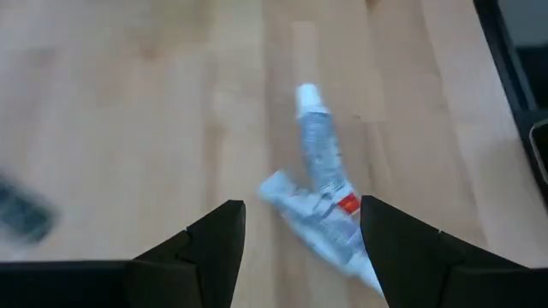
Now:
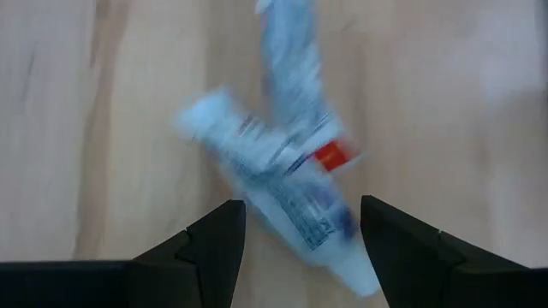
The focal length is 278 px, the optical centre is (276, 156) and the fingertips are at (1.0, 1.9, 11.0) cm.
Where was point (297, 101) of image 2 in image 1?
[325, 175]
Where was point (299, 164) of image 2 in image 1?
[330, 210]
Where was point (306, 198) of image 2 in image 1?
[337, 232]
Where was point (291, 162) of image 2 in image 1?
[326, 209]
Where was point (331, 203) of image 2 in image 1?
[351, 233]
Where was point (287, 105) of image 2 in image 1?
[320, 178]
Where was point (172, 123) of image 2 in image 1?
[253, 194]
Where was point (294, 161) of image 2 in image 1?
[327, 209]
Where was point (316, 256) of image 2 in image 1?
[347, 267]
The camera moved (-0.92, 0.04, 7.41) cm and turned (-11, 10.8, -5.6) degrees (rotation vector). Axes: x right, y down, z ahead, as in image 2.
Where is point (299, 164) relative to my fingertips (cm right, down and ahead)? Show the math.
In image 1: (330, 210)
Lens distortion: small
With the camera's turn undone = (330, 210) rotated by (11, -10.8, 5.6) degrees = (274, 158)
Parallax in x = 274 - 299 = -25 px
Pixels from centre = 274 - 276 = -2 px
Depth = (focal length × move right - pixels from centre × move ahead) / parallax = (278 × (-0.92) - (-2) × 7.41) / (-25) = (-255.76 - (-14.82)) / (-25) = -240.94 / (-25) = 9.6 cm
Right of the camera = (x - centre x) × depth / focal length = (299 - 276) × 9.6 / 278 = 0.8 cm
Down from the camera = (y - centre y) × depth / focal length = (164 - 156) × 9.6 / 278 = 0.3 cm
From the fingertips = (right, down, depth) - fingertips = (0.8, 0.3, 9.6) - (1.0, 1.9, 11.0) = (-0.2, -1.6, -1.4) cm
Is that point where the fingertips would close? no
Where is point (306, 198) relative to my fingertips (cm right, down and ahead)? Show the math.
In image 1: (337, 232)
Lens distortion: small
With the camera's turn undone = (337, 232) rotated by (11, -10.8, 5.6) degrees = (278, 179)
Parallax in x = 278 - 306 = -28 px
Pixels from centre = 278 - 276 = 2 px
Depth = (focal length × move right - pixels from centre × move ahead) / parallax = (278 × (-0.92) - 2 × 7.41) / (-28) = (-255.76 - 14.82) / (-28) = -270.58 / (-28) = 9.7 cm
Right of the camera = (x - centre x) × depth / focal length = (306 - 276) × 9.7 / 278 = 1.0 cm
Down from the camera = (y - centre y) × depth / focal length = (198 - 156) × 9.7 / 278 = 1.5 cm
From the fingertips = (right, down, depth) - fingertips = (1.0, 1.5, 9.7) - (1.0, 1.9, 11.0) = (0.0, -0.4, -1.3) cm
Is that point where the fingertips would close? yes
